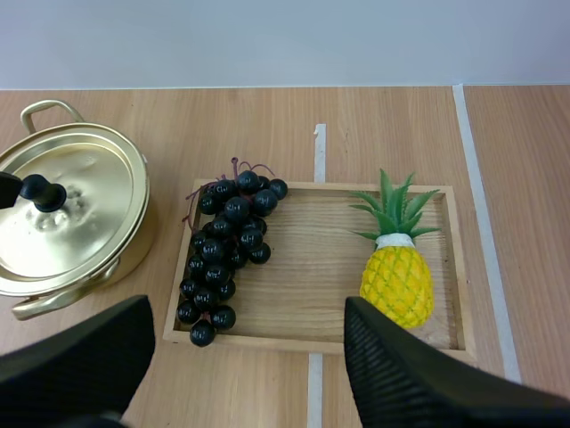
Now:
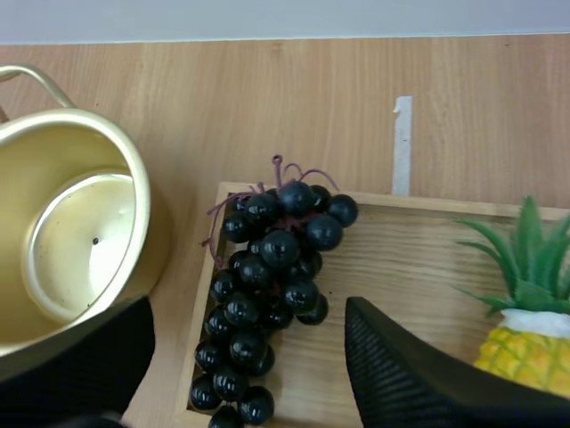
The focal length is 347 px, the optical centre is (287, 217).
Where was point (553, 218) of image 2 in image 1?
[409, 191]
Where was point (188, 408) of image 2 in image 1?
[175, 328]
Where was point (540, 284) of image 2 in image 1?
[391, 216]
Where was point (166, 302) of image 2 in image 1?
[154, 268]
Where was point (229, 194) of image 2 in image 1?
[201, 186]
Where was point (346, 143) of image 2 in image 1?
[283, 154]
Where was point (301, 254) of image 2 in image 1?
[250, 214]
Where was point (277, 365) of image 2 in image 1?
[237, 299]
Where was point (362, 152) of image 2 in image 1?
[294, 160]
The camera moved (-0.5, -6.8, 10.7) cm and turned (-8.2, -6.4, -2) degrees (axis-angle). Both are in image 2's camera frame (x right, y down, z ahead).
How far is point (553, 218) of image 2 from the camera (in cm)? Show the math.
Match in image 1: (409, 191)
Lens distortion: small
Corrected for the turn = (409, 191) rotated by (8.2, 6.4, 2) degrees = (460, 143)
Disparity in x = 460 - 553 = -93 px
Pixels from centre = 460 - 287 = 173 px
Depth = (focal length × move right - pixels from centre × move ahead) / disparity = (347 × (-0.5) - 173 × 10.7) / (-93) = (-173.5 - 1851.1) / (-93) = -2024.6 / (-93) = 21.8 cm
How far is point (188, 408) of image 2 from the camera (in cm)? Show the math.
Match in image 1: (175, 328)
Lens distortion: small
Corrected for the turn = (175, 328) rotated by (8.2, 6.4, 2) degrees = (217, 270)
Disparity in y = 270 - 408 = -138 px
Pixels from centre = 270 - 217 = 53 px
Depth = (focal length × move down - pixels from centre × move ahead) / disparity = (347 × (-6.8) - 53 × 10.7) / (-138) = (-2359.6 - 567.1) / (-138) = -2926.7 / (-138) = 21.2 cm
